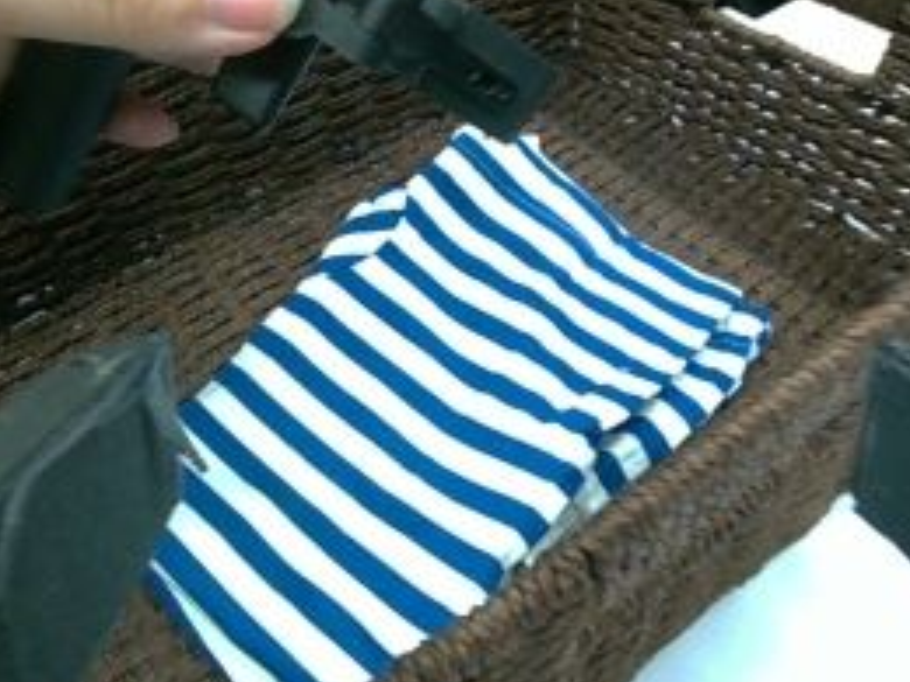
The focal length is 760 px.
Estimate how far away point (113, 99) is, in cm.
19.9
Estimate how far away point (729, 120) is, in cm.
34.9
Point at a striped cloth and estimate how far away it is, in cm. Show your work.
Pixel: (495, 354)
Opposite edges: (172, 613), (627, 235)
Apparent size = sqrt((627 - 172)^2 + (613 - 235)^2) = 592 px
Actual size ≈ 21.2 cm
Depth = focal length * actual size / apparent size = 760 * 21.2 / 592 = 27.2 cm
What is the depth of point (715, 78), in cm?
34.2
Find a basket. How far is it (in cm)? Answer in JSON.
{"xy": [894, 197], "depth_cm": 29.8}
